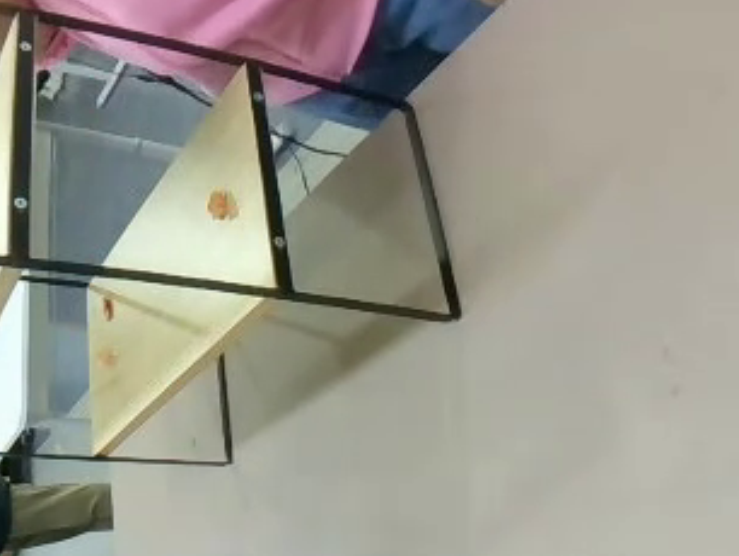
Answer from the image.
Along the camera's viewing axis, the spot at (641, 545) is 49.1 cm out.
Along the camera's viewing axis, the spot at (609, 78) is 57.0 cm out.
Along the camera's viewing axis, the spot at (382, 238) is 75.8 cm out.
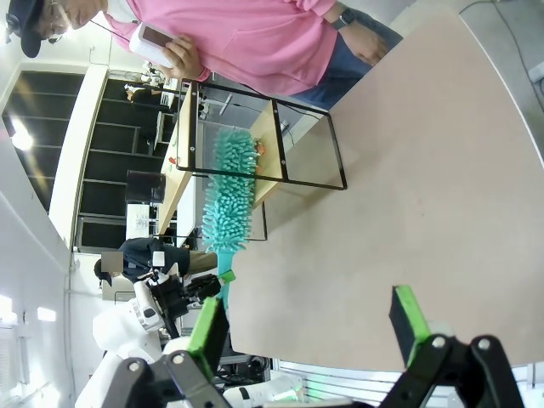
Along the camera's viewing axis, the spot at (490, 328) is 32.9 cm out.
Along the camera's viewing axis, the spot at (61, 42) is 348.2 cm out.
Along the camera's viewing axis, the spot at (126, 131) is 437.8 cm out.
